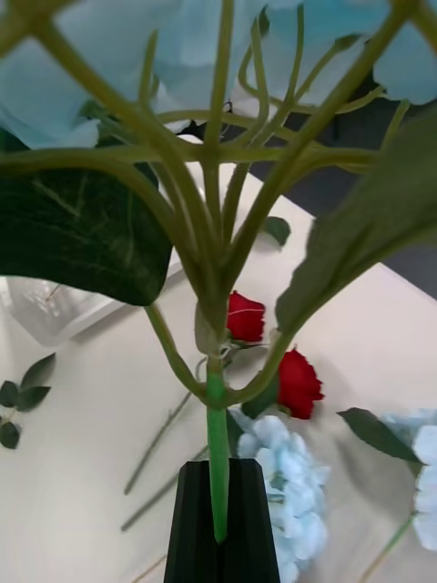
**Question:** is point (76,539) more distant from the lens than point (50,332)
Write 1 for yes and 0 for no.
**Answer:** 0

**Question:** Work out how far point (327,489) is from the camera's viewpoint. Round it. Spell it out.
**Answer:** Forty-one centimetres

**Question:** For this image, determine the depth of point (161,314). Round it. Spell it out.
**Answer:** Sixty centimetres

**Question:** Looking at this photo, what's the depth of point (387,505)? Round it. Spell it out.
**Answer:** Thirty-nine centimetres

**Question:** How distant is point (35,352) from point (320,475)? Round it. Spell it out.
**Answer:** Fifty-one centimetres

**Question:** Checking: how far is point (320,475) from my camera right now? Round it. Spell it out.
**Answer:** Thirty-eight centimetres

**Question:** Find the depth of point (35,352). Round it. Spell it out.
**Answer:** Sixty-four centimetres

